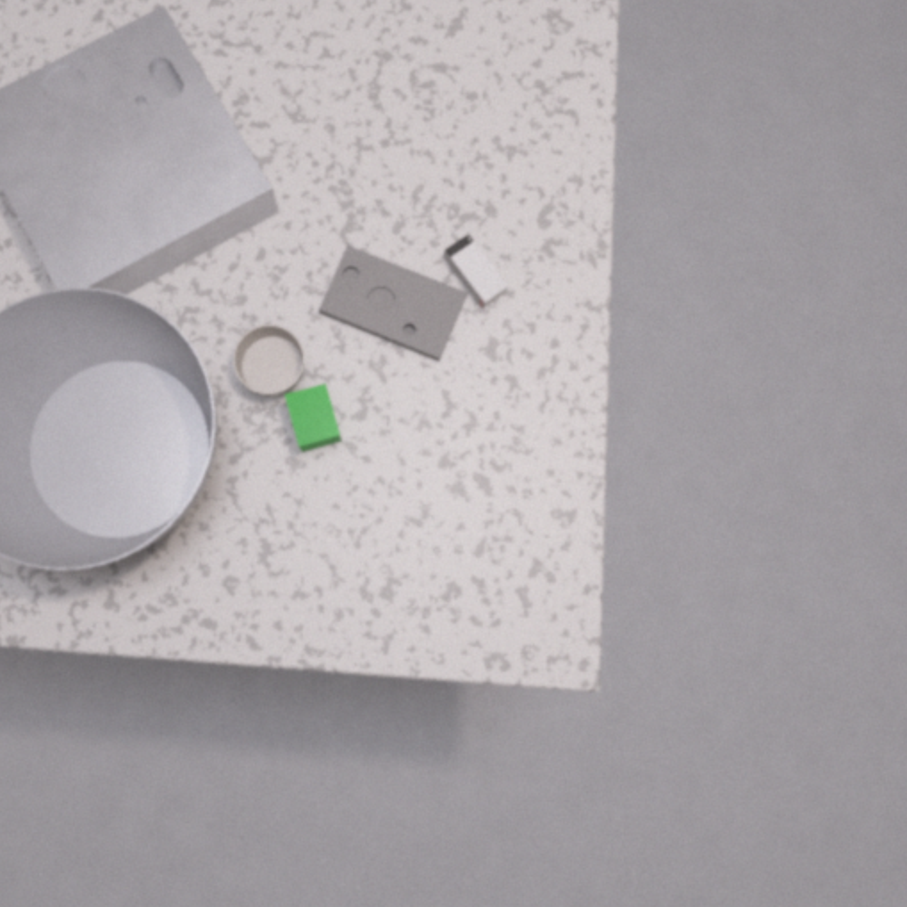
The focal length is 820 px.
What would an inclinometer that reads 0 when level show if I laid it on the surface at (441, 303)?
0°
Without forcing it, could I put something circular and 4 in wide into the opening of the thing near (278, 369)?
no
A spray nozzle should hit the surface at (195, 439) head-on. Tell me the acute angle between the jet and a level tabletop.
90°
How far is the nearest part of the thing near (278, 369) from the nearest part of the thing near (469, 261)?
6 in
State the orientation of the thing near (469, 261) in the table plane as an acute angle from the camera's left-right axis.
54°
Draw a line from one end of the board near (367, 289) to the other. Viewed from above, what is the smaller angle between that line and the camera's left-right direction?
22°
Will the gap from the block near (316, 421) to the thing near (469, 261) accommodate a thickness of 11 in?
no
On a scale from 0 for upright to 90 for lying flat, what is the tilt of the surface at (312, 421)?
90°
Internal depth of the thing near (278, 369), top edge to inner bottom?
1 in
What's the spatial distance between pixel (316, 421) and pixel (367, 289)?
5 in
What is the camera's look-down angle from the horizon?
80°
